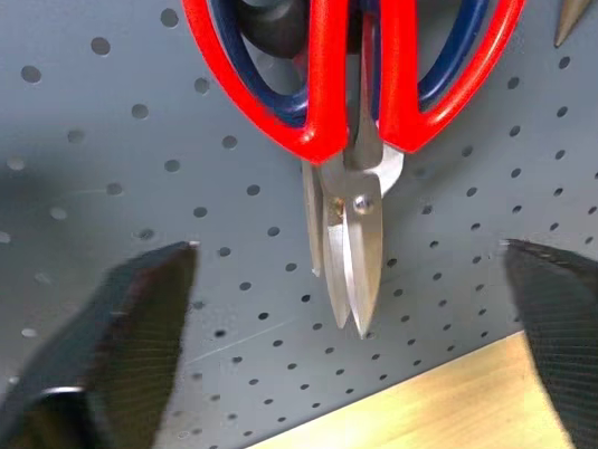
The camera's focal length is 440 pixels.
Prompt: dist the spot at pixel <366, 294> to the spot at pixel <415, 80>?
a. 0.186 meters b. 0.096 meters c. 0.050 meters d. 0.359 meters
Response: b

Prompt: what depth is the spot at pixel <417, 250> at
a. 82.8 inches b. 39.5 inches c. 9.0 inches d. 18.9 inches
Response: c

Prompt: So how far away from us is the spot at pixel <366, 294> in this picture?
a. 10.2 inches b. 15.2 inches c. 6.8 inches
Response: c

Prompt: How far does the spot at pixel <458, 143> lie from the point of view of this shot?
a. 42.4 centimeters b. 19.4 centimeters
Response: b

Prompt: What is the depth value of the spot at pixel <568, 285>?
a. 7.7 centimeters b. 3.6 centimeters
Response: a

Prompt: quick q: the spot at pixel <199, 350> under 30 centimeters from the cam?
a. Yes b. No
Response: a

